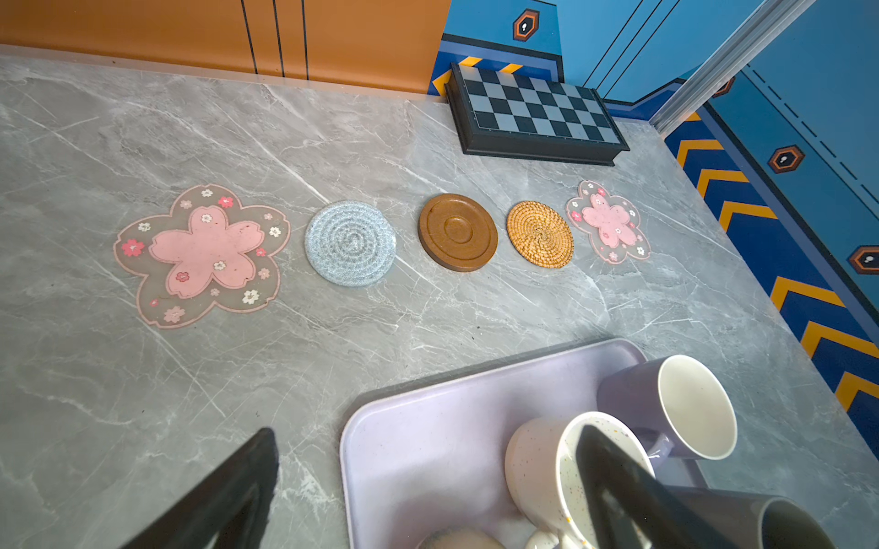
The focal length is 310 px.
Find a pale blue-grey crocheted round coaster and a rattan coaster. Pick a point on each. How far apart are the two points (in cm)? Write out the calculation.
Pale blue-grey crocheted round coaster: pixel (349, 235), depth ≈ 36.4 cm
Rattan coaster: pixel (538, 231), depth ≈ 45.1 cm
Offset in the image plane ≈ 25.5 cm
Depth offset = 45.1 − 36.4 = 8.7 cm
Distance = √(offset in the image plane² + depth offset²) = √(25.5² + 8.7²) = 26.9 cm
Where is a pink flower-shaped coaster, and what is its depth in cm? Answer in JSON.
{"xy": [199, 252], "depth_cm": 31.4}
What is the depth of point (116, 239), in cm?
30.1
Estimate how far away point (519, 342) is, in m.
0.371
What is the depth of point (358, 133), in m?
0.446
